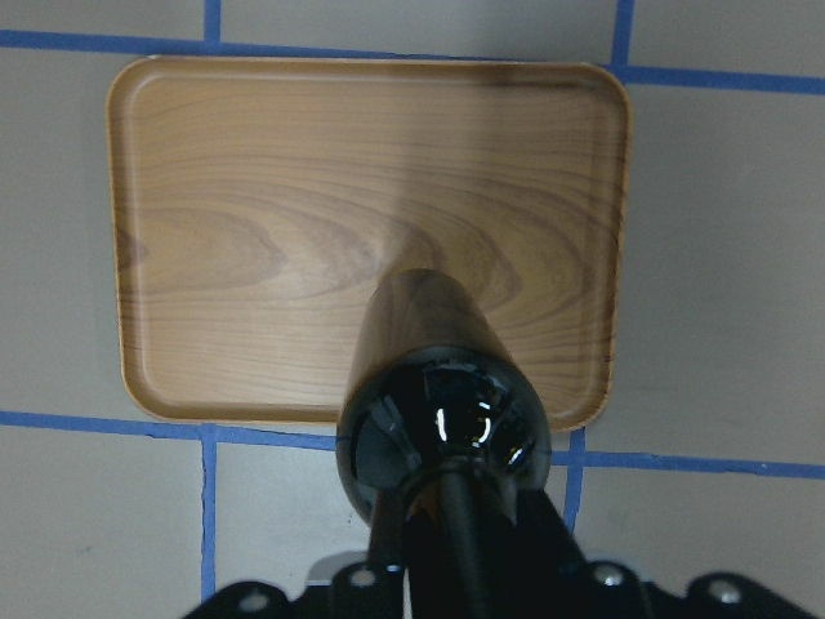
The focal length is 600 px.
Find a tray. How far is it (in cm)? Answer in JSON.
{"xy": [279, 183], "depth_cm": 36.6}
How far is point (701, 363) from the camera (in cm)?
38.2
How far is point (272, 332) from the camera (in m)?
0.382
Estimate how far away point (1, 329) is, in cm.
38.7
